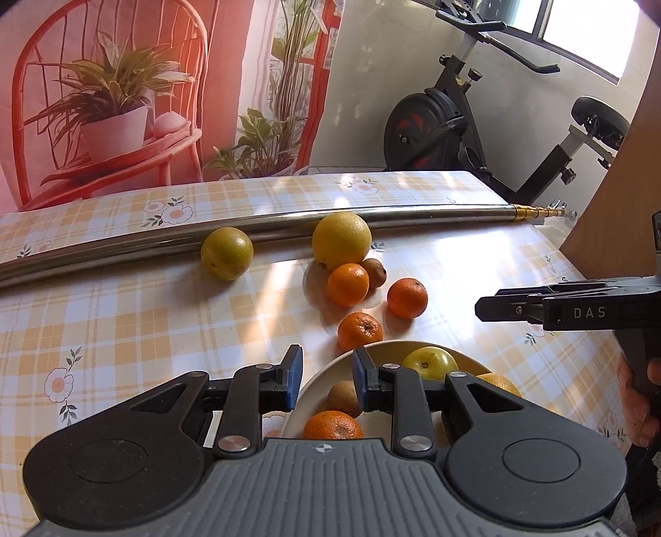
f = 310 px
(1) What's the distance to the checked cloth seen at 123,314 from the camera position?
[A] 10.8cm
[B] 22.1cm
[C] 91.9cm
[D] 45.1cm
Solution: [B]
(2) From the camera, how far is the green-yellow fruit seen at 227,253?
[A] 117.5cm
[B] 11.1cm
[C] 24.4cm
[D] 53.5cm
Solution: [C]
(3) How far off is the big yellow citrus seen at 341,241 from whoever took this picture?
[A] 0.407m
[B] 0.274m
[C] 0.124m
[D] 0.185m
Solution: [B]
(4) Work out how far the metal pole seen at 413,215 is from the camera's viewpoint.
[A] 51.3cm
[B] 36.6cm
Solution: [B]
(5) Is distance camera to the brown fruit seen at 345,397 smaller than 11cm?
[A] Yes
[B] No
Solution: [B]
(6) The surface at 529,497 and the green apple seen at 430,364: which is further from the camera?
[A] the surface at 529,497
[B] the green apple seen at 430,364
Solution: [B]
